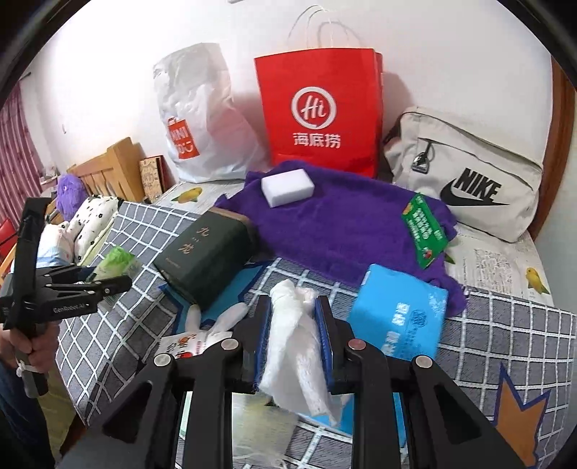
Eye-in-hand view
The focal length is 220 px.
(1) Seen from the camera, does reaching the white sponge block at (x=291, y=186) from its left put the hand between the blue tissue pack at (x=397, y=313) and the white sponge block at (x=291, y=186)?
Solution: No.
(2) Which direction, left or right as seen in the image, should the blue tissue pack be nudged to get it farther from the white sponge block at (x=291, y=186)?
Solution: Right.
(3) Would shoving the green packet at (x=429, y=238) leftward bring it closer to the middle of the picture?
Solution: Yes.
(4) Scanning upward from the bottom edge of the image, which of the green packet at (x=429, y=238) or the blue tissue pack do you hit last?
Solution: The green packet.
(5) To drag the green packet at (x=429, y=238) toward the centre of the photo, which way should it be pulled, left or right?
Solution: Left.
